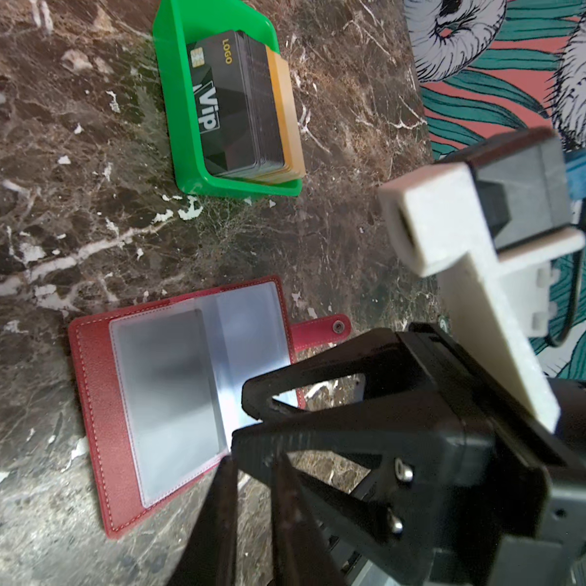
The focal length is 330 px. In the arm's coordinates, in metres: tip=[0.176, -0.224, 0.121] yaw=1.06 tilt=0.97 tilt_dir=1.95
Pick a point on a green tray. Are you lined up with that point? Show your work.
Green tray: at (191, 19)
Spot straight below the gripper: (111, 427)
Offset right in the picture ~ 0.026 m
Offset up in the picture ~ 0.247 m
Picture right, in the arm's axes = (cos(yaw), sin(yaw)) = (cos(1.06), sin(1.06)) = (0.489, 0.872)
Picture up, in the arm's axes = (-sin(yaw), cos(yaw)) = (-0.872, 0.489)
Move = offset right * picture right + offset up * picture up = 0.026 * (0.489, 0.872) + 0.247 * (-0.872, 0.489) = (-0.203, 0.143) m
New position = tip + move = (0.176, -0.224) + (-0.203, 0.143) = (-0.027, -0.081) m
Distance to move = sqrt((-0.203)**2 + 0.143**2) = 0.248 m
Lined up (within 0.02 m)? 0.248 >= 0.02, so no
